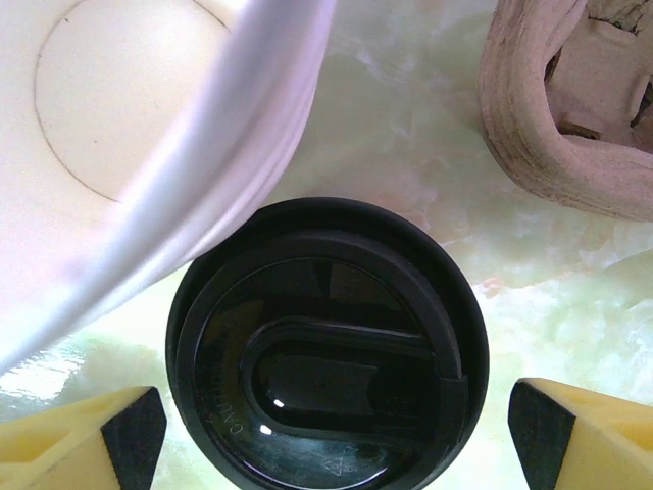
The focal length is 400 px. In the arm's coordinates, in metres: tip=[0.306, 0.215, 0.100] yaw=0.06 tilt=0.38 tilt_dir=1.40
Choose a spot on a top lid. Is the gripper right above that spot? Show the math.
Top lid: at (328, 346)
Where the gripper would land: (329, 370)
Gap right in the image: about -0.001 m
Gap up in the image: about 0.007 m
Image right, in the arm's axes = (cos(yaw), sin(yaw)) = (cos(0.06), sin(0.06)) = (0.998, 0.060)
Image up, in the arm's axes = (-sin(yaw), cos(yaw)) = (-0.060, 0.998)
Move = gap right * image right + gap up * image up = -0.001 * (0.998, 0.060) + 0.007 * (-0.060, 0.998) = (-0.001, 0.007) m
New position = tip + move = (0.306, 0.215) + (-0.001, 0.007) = (0.305, 0.222) m
Distance to move = sqrt((-0.001)^2 + 0.007^2) = 0.007 m
Lined up (within 0.02 m)? 0.007 < 0.02, so yes
